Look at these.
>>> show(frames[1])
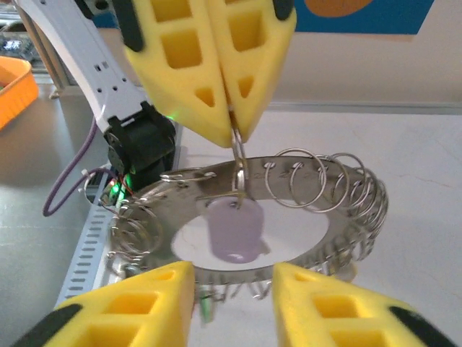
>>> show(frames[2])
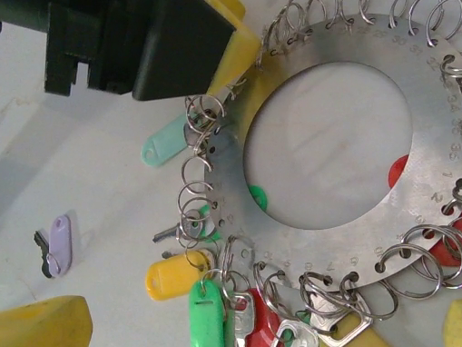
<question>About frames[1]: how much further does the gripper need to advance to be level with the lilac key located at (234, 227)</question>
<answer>Looks like 2.6 centimeters.</answer>
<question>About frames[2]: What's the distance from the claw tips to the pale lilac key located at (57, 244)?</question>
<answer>Around 23.7 centimeters, I'd say.</answer>
